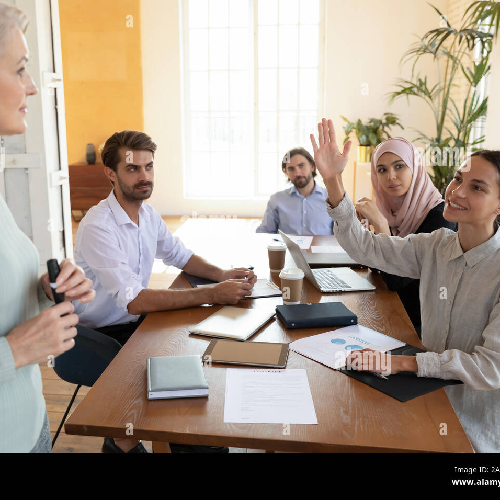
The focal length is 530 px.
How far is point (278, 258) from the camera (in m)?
2.512
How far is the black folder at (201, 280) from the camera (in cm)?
243.2
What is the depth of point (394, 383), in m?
1.389
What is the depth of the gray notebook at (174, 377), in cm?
138.1
